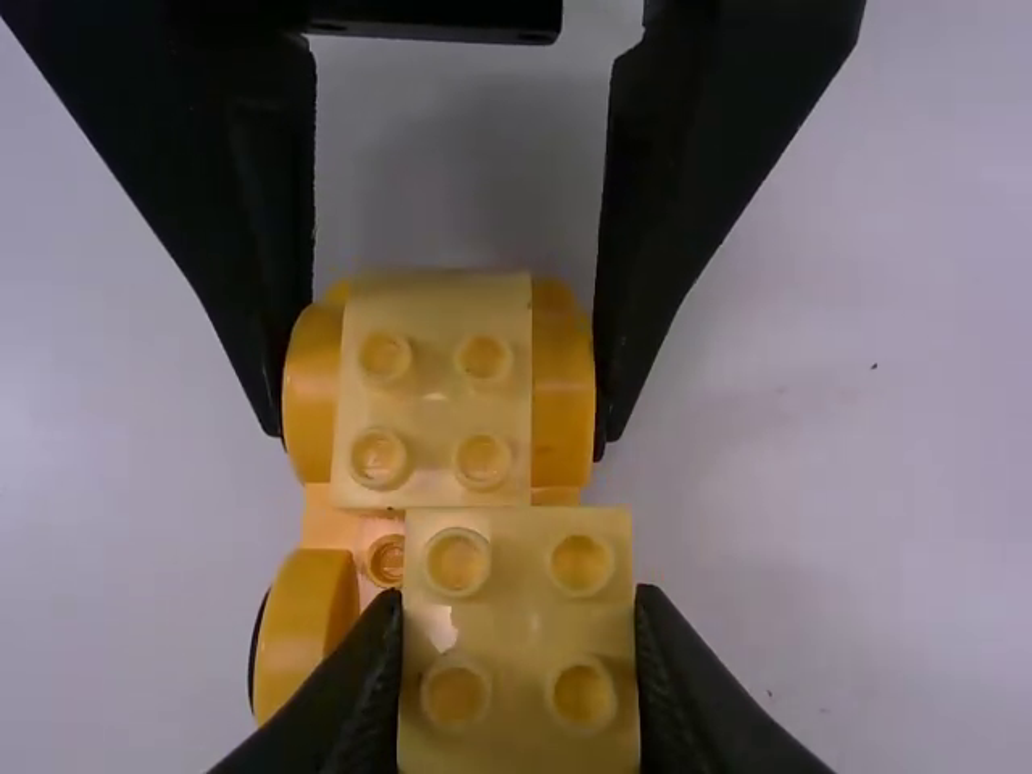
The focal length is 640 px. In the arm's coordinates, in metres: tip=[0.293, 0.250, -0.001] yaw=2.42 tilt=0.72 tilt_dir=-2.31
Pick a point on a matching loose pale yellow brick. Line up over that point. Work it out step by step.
Matching loose pale yellow brick: pixel (516, 645)
Going straight down, the gripper lands at: (522, 626)
Offset right in the image ~ -0.002 m
Offset up in the image ~ -0.001 m
Image right, in the arm's axes = (cos(yaw), sin(yaw)) = (cos(2.42), sin(2.42)) = (-0.751, 0.661)
Image up, in the arm's axes = (-sin(yaw), cos(yaw)) = (-0.661, -0.751)
Move = offset right * image right + offset up * image up = -0.002 * (-0.751, 0.661) + (-0.001) * (-0.661, -0.751) = (0.002, -0.001) m
New position = tip + move = (0.293, 0.250) + (0.002, -0.001) = (0.295, 0.249) m
Distance to move = sqrt(0.002**2 + (-0.001)**2) = 0.002 m
Already lined up (within 0.02 m)? 0.002 < 0.02, so yes
